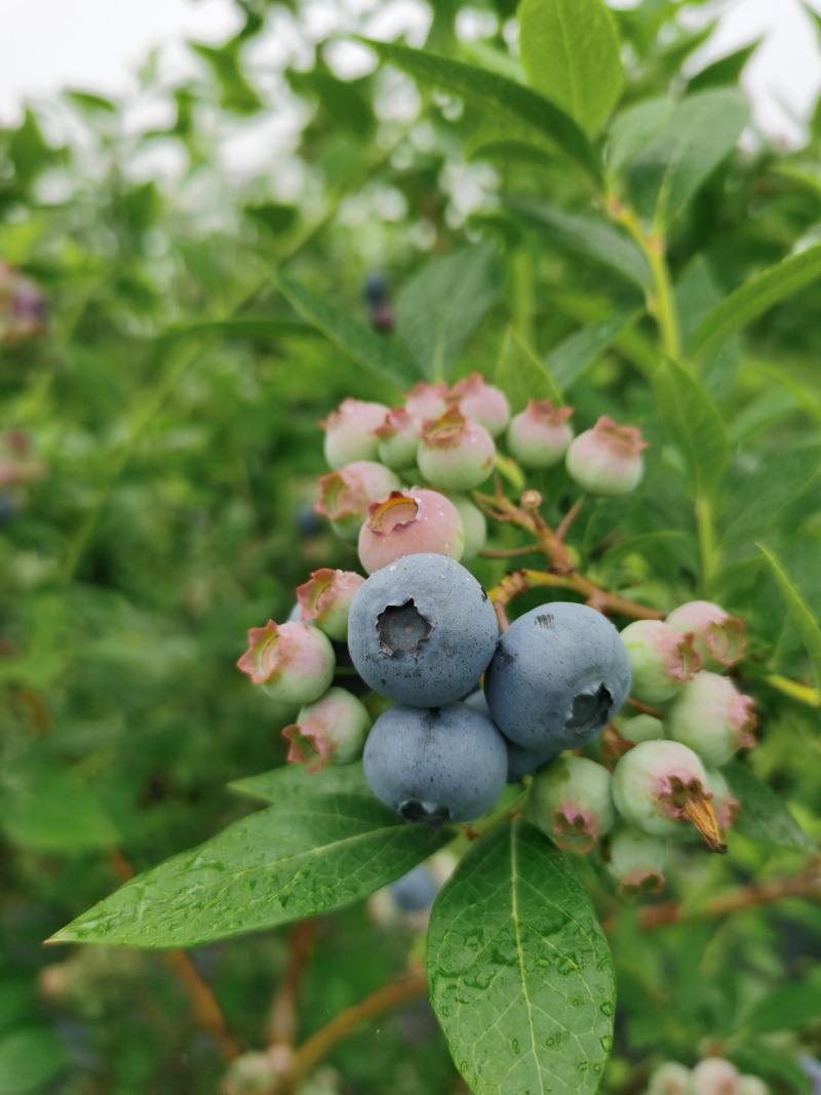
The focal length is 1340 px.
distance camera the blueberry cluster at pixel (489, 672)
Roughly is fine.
14 cm
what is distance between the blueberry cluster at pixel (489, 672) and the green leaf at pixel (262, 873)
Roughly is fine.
3 cm
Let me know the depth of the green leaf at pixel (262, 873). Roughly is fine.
14 cm
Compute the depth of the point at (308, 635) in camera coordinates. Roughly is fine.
15 cm
